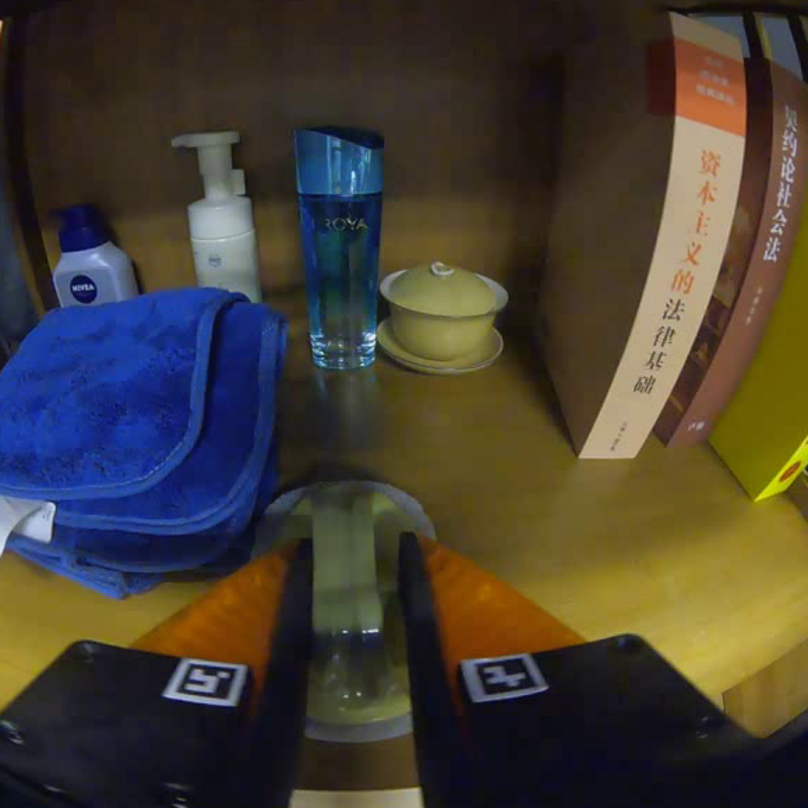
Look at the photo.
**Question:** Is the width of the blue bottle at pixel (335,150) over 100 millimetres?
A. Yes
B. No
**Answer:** B.

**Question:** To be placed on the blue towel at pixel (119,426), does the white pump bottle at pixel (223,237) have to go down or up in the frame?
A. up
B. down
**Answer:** B.

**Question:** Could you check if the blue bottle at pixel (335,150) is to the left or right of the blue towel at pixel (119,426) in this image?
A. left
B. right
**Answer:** B.

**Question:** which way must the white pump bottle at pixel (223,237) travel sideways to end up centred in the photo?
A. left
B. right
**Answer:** B.

